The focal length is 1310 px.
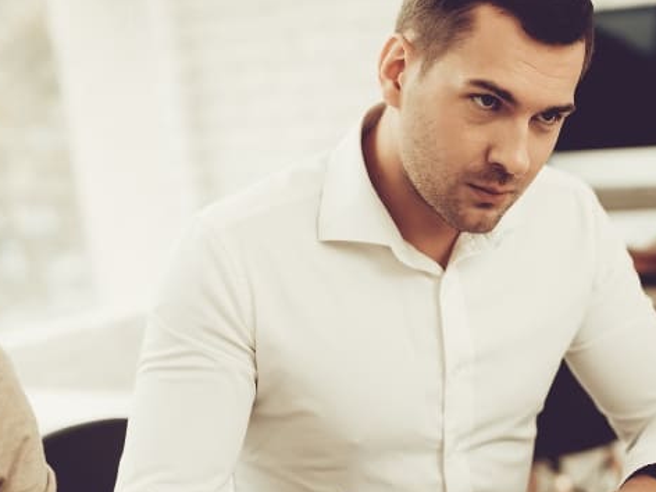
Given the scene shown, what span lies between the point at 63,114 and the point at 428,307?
297 centimetres

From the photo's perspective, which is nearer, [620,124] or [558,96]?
[558,96]

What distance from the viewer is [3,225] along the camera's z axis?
4223 millimetres

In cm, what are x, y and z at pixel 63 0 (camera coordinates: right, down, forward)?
(-87, -81, 448)

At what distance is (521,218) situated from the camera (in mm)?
1825

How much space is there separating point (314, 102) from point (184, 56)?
0.52 metres

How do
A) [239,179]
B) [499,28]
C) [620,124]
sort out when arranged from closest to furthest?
[499,28], [620,124], [239,179]

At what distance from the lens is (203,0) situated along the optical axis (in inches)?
182

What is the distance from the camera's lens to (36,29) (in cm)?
435

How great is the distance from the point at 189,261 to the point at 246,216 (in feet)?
0.32

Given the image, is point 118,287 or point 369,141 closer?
point 369,141

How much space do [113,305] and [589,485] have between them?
1.72 metres

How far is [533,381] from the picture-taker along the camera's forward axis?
178cm

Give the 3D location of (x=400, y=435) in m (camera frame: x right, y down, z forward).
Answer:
(0.09, 0.24, 1.69)

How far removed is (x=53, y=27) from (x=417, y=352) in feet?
10.0

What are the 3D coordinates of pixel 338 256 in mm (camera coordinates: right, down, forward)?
(14, 14, 1697)

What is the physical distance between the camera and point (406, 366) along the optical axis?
1.69m

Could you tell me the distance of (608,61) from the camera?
12.9ft

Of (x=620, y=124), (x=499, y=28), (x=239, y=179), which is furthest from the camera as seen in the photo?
(x=239, y=179)

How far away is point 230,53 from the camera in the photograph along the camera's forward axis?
15.1ft

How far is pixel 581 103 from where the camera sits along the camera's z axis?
402 cm

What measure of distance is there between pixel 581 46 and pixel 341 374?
20.0 inches
